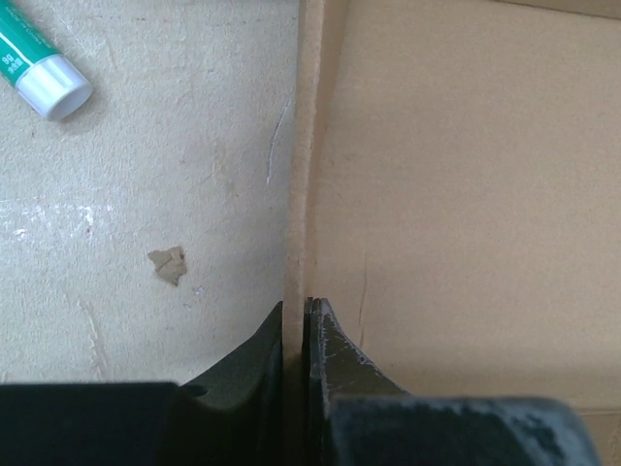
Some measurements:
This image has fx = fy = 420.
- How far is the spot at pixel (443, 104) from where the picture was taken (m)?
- 0.179 metres
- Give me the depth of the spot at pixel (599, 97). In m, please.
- 0.189 metres
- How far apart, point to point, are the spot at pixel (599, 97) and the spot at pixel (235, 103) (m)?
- 0.167 metres
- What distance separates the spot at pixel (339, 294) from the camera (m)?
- 0.178 metres
